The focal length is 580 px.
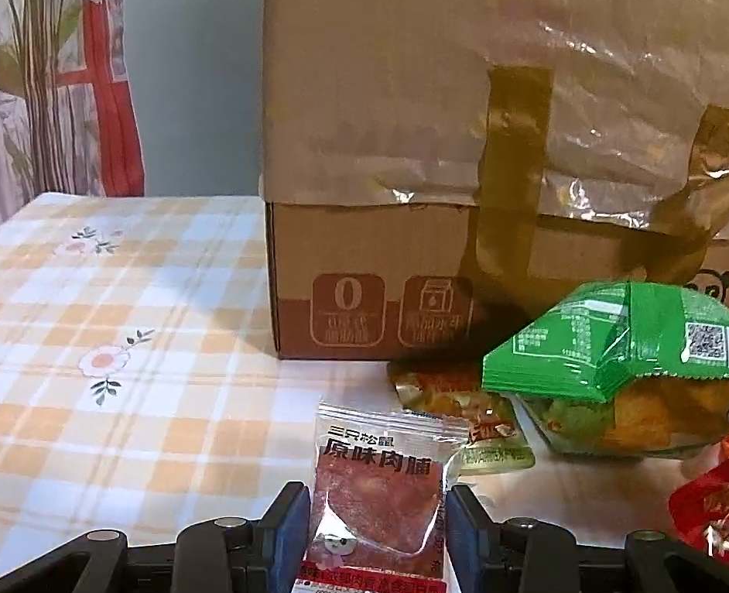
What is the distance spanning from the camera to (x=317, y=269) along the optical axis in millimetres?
281

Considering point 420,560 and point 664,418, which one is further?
point 664,418

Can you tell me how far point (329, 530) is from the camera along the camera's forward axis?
0.146m

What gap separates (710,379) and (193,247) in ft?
1.198

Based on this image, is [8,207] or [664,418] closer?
[664,418]

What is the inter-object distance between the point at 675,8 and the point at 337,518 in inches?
10.00

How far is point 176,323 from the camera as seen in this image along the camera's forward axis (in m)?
0.337

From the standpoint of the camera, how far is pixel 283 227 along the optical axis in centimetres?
26.9

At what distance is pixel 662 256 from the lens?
276mm

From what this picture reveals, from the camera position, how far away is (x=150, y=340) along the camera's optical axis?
0.323 m

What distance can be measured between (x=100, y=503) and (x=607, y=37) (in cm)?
29.9

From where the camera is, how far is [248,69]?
1.230 m

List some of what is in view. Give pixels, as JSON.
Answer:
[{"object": "clear jerky sachet", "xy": [379, 515]}]

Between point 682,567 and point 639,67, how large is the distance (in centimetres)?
22.7

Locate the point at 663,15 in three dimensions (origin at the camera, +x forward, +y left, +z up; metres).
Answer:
(0.217, -0.134, 0.132)

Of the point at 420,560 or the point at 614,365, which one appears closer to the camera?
the point at 420,560

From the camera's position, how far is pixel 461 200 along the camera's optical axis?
264 mm

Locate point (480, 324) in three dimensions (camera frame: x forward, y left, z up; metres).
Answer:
(0.298, -0.060, -0.014)
